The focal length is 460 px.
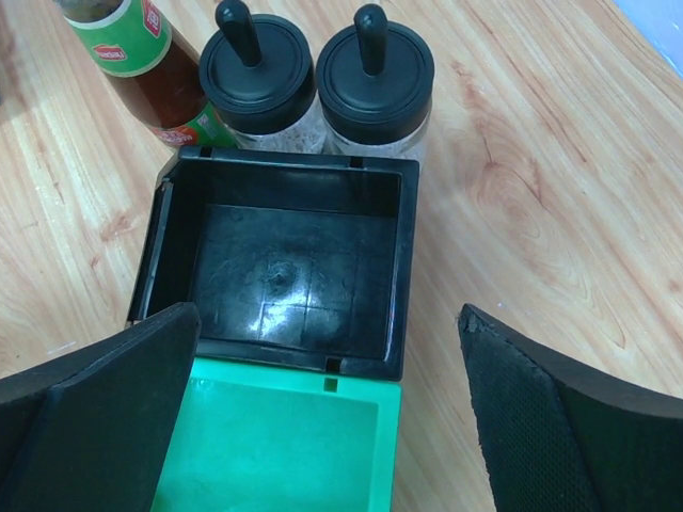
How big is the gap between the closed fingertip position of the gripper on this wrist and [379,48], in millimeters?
133

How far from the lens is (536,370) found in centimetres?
8.7

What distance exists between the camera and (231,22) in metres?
0.208

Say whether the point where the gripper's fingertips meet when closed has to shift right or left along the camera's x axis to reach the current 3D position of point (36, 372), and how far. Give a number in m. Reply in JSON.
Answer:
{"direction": "left", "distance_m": 0.055}

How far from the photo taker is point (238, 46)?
0.224 m

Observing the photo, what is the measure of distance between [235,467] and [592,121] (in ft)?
1.138

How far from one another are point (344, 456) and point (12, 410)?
25.2 cm

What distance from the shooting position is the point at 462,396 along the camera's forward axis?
0.977 feet

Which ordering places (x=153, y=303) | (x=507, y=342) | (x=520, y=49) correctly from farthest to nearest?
(x=520, y=49), (x=153, y=303), (x=507, y=342)

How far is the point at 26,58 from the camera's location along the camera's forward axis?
39.8cm

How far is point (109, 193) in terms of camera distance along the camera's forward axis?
1.176ft

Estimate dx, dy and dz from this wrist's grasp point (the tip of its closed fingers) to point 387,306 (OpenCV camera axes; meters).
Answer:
(0.030, 0.008, 0.092)

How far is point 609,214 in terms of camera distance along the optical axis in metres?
0.314

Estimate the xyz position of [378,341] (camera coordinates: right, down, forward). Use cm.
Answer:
(2.5, 5.7, 30.8)

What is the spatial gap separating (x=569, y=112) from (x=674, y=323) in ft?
0.531

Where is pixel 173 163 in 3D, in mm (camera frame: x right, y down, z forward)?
(-104, -57, 283)

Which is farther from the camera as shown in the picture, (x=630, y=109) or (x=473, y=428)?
(x=630, y=109)

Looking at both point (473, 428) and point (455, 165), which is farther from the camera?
point (455, 165)

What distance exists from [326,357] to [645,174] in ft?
0.852

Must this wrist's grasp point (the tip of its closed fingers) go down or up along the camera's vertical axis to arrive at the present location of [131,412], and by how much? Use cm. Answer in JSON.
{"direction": "down", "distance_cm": 1.8}

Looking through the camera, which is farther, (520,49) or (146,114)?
(520,49)

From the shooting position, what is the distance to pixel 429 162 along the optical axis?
1.105ft

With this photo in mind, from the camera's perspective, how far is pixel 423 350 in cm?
30.7

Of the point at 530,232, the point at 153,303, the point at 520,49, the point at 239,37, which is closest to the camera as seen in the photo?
the point at 239,37

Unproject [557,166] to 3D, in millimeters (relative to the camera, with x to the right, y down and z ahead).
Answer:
(155, -64, 326)

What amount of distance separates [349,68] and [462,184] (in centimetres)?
13.4

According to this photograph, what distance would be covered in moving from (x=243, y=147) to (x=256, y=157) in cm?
2.2
